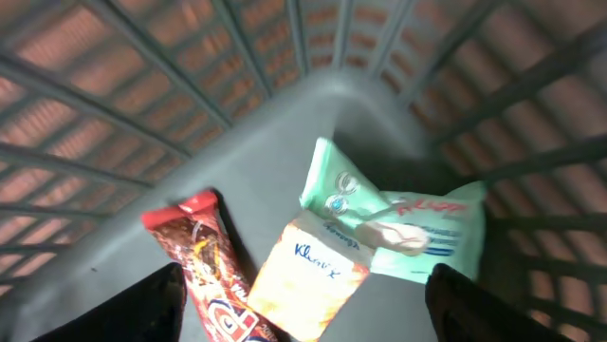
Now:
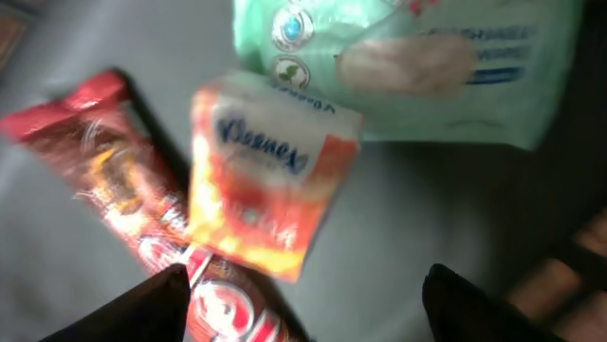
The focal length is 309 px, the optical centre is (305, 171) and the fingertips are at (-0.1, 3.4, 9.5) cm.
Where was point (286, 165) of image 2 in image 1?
[328, 275]
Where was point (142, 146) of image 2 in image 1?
[224, 240]
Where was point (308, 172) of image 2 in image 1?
[337, 283]
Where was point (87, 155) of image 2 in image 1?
[192, 242]
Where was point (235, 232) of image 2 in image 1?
[282, 308]
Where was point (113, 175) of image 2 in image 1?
[205, 257]
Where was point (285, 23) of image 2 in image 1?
[333, 201]
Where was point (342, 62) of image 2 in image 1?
[360, 228]
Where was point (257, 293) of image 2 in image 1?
out of view
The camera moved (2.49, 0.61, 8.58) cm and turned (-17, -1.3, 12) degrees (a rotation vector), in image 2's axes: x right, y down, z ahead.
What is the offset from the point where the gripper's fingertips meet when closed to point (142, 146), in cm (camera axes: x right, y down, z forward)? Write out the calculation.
Match in image 1: (224, 240)
Lens distortion: small
Corrected for the turn = (224, 240) rotated by (17, 1.3, -12) degrees = (240, 162)
Shift in x = 240 − 142 = 98 px
Pixels from centre = 240 − 305 = -65 px
Depth = (focal length × move right − pixels from centre × move ahead) / shift = (309 × 2.49 − (-65) × 8.58) / 98 = (769.41 − (-557.7)) / 98 = 1327.11 / 98 = 13.5 cm
Right of the camera = (x − centre x) × depth / focal length = (142 − 305) × 13.5 / 309 = -7.1 cm
Down from the camera = (y − centre y) × depth / focal length = (146 − 171) × 13.5 / 309 = -1.1 cm
Offset = (right, down, depth) − fingertips = (-7.1, -1.1, 13.5) − (-0.1, 3.4, 9.5) = (-7.0, -4.5, 4.0) cm
Between the fingers? no
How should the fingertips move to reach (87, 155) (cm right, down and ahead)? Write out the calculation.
Match in image 1: (192, 242)
Lens distortion: small
Corrected for the turn = (192, 242) rotated by (17, 1.3, -12) degrees = (211, 170)
Shift in x = 211 − 87 = 124 px
Pixels from centre = 211 − 305 = -94 px
Depth = (focal length × move right − pixels from centre × move ahead) / shift = (309 × 2.49 − (-94) × 8.58) / 124 = (769.41 − (-806.52)) / 124 = 1575.93 / 124 = 12.7 cm
Right of the camera = (x − centre x) × depth / focal length = (87 − 305) × 12.7 / 309 = -9.0 cm
Down from the camera = (y − centre y) × depth / focal length = (155 − 171) × 12.7 / 309 = -0.7 cm
Offset = (right, down, depth) − fingertips = (-9.0, -0.7, 12.7) − (-0.1, 3.4, 9.5) = (-8.9, -4.1, 3.2) cm
Between the fingers? no
